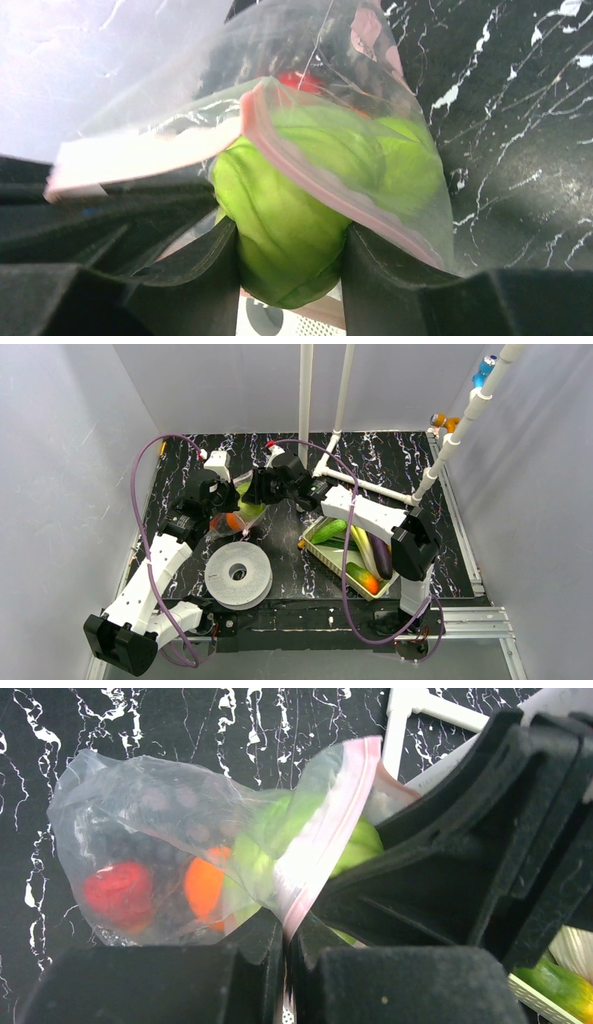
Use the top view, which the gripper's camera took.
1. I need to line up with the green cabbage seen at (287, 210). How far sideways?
0.2 centimetres to the left.
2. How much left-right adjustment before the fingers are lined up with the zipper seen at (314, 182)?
0.8 centimetres to the right.
